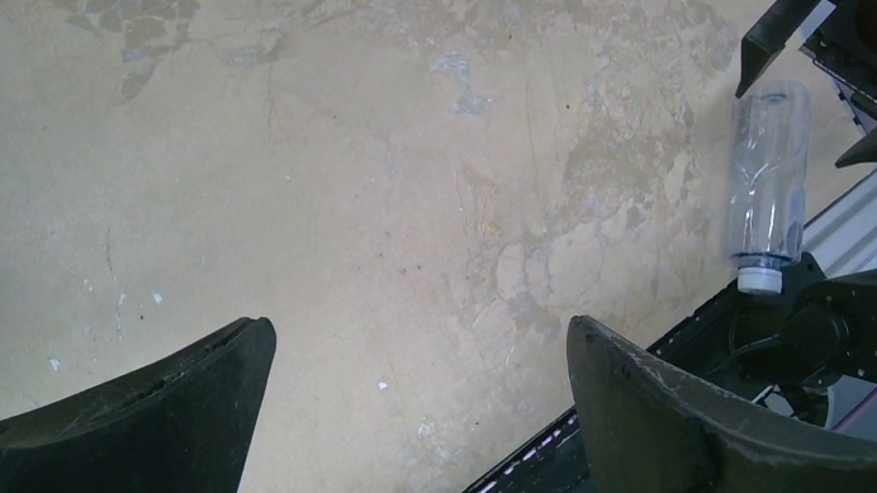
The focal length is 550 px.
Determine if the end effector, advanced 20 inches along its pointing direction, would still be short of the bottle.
No
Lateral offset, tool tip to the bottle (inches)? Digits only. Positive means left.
-10.8
